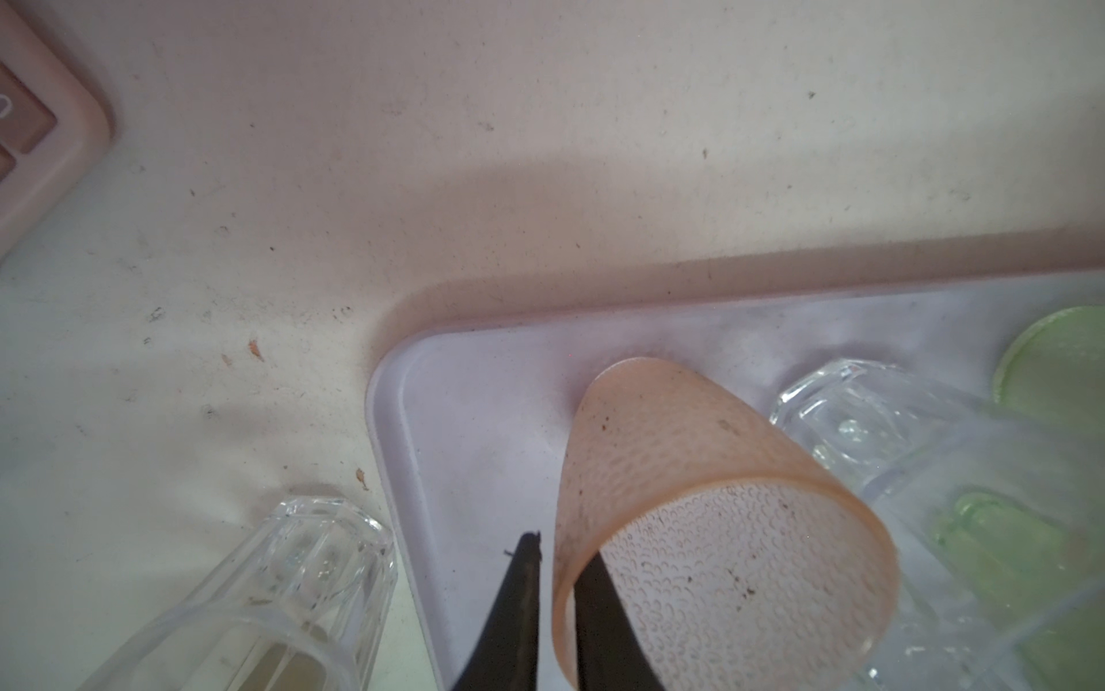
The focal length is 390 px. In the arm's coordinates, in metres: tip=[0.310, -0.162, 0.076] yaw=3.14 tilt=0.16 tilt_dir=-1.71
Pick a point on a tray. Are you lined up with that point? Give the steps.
Tray: pixel (473, 392)
Where the gripper would land: (547, 424)
Gap right in the image ≈ -0.029 m
Gap up in the image ≈ 0.014 m
Image right, in the arm's axes = (cos(yaw), sin(yaw)) = (cos(3.14), sin(3.14)) = (-1.000, 0.002)
Image up, in the arm's axes = (-sin(yaw), cos(yaw)) = (-0.002, -1.000)
Move = gap right * image right + gap up * image up = -0.029 * (-1.000, 0.002) + 0.014 * (-0.002, -1.000) = (0.029, -0.014) m
Target = tip + move = (0.310, -0.162) + (0.029, -0.014) = (0.339, -0.176) m
Length of the move = sqrt(0.029^2 + (-0.014)^2) = 0.032 m
Lined up (within 0.02 m)? 0.032 >= 0.02, so no
